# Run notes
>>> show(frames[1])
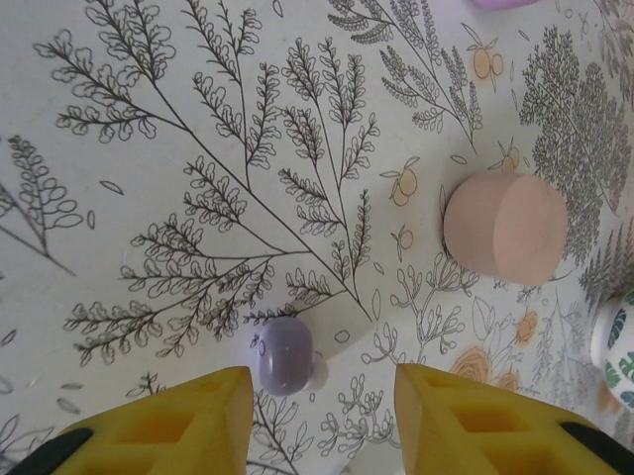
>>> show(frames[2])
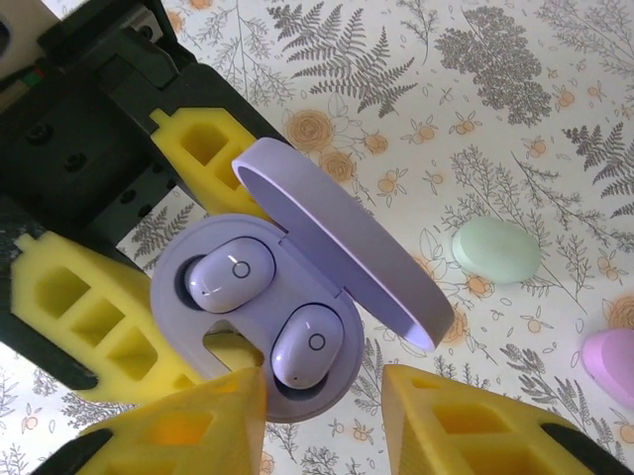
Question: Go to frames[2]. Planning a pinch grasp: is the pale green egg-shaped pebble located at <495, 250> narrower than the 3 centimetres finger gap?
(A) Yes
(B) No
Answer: (B) No

